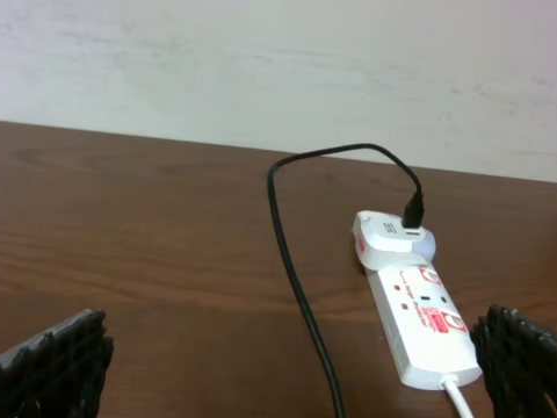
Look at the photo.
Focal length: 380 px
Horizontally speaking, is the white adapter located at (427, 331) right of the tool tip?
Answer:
yep
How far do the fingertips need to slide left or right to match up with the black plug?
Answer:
right: 129 millimetres
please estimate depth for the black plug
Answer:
375 millimetres
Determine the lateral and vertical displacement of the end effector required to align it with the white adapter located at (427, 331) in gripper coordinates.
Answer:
right: 113 millimetres, down: 141 millimetres
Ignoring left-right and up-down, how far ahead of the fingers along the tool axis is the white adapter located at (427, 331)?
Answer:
157 millimetres
